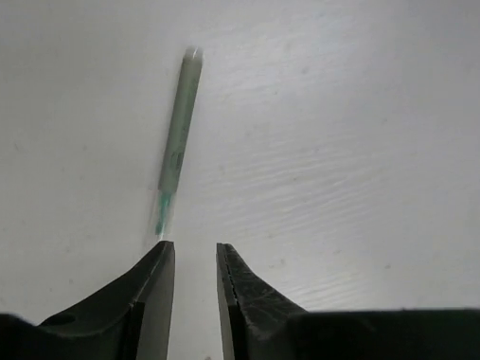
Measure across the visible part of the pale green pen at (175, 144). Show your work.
True size ≈ 11.2 cm
Edge pixels: (156, 239), (195, 48)
Size in pixels = √((195 − 156)² + (239 − 48)²) = 195 px
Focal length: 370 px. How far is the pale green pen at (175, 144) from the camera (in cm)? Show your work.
Distance from the camera = focal length × true size ÷ size in pixels = 370 × 11.2 ÷ 195 = 21.3 cm
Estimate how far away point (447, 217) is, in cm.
23.0
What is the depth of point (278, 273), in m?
0.230
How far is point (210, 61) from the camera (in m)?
0.212
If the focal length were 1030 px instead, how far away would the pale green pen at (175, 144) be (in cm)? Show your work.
Distance from the camera = focal length × true size ÷ size in pixels = 1030 × 11.2 ÷ 195 = 59.2 cm
